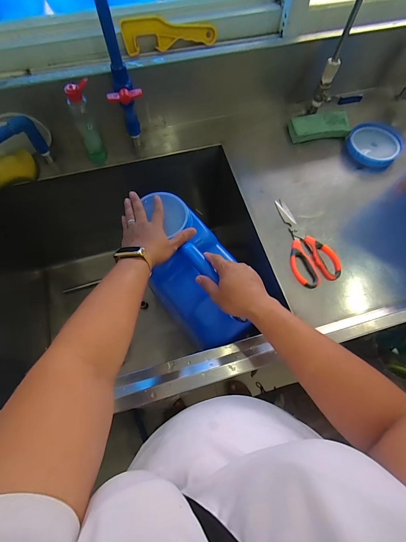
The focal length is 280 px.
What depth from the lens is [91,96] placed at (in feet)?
1.98

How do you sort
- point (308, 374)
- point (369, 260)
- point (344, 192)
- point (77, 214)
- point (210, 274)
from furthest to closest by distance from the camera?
point (77, 214)
point (344, 192)
point (369, 260)
point (210, 274)
point (308, 374)

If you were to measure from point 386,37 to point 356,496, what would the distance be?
39.99 inches

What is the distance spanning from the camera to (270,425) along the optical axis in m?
0.35

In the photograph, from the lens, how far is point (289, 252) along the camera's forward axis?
1.857 feet

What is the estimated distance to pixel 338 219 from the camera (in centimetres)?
60.6

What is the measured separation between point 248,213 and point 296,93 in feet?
1.34

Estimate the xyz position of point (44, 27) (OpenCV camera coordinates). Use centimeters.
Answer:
(-32.6, -50.0, 57.1)

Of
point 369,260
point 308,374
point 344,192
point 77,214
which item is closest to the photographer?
point 308,374

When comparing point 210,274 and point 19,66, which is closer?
point 210,274

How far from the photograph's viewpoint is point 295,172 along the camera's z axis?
2.167 feet

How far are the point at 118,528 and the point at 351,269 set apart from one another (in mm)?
546

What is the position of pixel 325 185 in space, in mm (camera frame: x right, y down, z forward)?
(283, -199, 643)

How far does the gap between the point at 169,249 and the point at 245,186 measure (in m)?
0.26

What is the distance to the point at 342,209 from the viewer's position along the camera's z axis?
61.6 cm

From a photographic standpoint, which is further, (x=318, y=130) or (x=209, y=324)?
(x=318, y=130)

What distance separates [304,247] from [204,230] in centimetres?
20.9

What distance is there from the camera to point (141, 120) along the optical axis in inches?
26.62

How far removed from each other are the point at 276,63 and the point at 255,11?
0.12 meters

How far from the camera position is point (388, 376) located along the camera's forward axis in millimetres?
1093

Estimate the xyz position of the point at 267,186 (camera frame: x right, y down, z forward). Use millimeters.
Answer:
(147, -193, 632)

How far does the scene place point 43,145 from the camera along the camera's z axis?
605mm

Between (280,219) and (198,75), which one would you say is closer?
(280,219)
